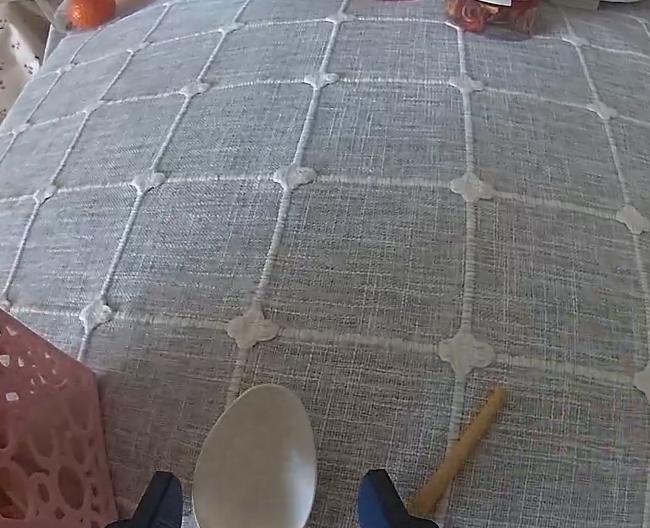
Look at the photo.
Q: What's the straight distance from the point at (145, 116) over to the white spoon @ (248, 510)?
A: about 0.214m
